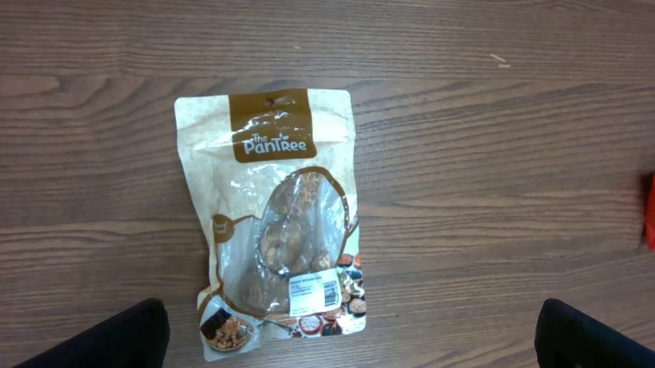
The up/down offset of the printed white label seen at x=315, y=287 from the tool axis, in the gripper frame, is 0.14 metres down.
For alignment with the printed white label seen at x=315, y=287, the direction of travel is left.
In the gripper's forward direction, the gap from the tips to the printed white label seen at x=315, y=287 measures 0.17 metres.
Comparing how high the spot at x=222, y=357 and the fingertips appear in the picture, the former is lower.
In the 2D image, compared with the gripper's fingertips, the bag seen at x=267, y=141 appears higher.
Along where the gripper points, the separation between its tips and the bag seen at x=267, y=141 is 0.22 metres.
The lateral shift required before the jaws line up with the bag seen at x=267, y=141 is 0.07 metres left.
